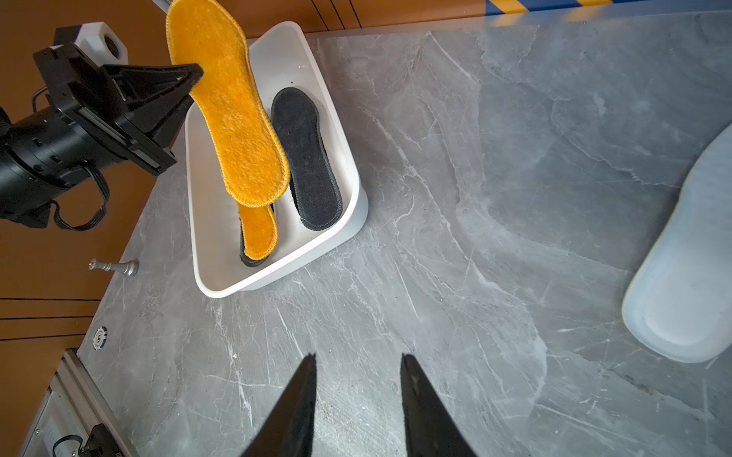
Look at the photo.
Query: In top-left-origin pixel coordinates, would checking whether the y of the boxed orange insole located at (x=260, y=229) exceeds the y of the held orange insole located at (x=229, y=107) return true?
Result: yes
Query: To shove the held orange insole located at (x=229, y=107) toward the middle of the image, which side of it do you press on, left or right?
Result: left
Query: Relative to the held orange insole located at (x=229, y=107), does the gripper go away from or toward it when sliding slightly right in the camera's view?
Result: away from
